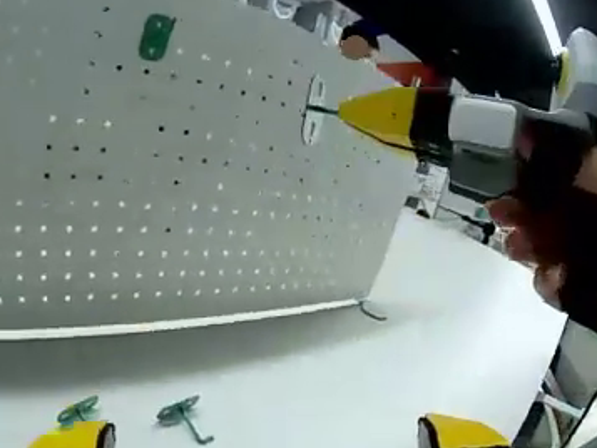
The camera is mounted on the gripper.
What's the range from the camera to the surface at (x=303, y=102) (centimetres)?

Relative to the camera, the surface at (x=303, y=102) sits at a depth of 39.4 cm.

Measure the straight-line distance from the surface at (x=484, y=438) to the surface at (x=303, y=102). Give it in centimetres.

From the surface at (x=484, y=438) to the surface at (x=303, y=102) it is 37.5 cm.

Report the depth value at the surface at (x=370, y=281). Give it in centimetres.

The camera depth at the surface at (x=370, y=281) is 61.9 cm.

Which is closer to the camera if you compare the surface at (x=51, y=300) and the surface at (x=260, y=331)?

Comparing the surface at (x=51, y=300) and the surface at (x=260, y=331), the smaller distance from the camera belongs to the surface at (x=51, y=300).

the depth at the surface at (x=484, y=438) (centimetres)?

The distance from the camera to the surface at (x=484, y=438) is 8.4 cm.

